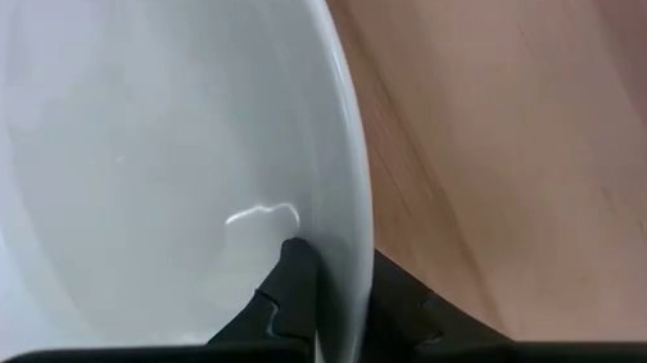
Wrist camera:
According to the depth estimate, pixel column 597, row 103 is 11 cm from the camera.
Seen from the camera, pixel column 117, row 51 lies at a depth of 14 cm.
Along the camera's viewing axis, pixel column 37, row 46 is 15 cm out.
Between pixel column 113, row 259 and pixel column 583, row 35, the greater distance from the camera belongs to pixel column 113, row 259.
